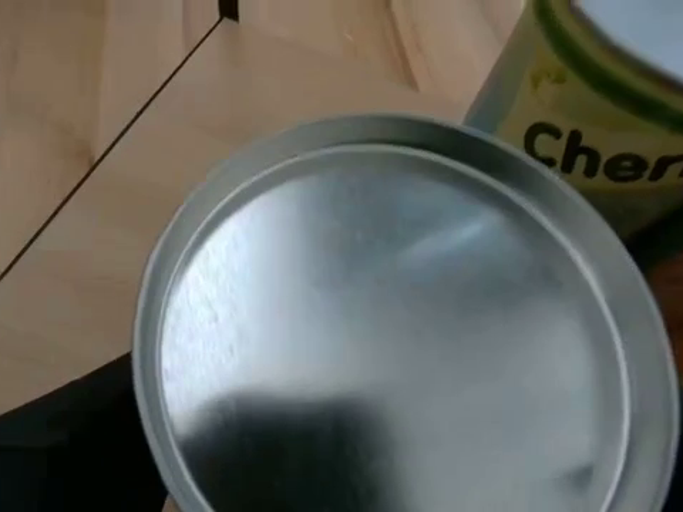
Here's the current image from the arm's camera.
To aim at the can at pixel (x=612, y=64), where should the TCP go, across and up or down, in mm?
=> 47 millimeters right, 60 millimeters up
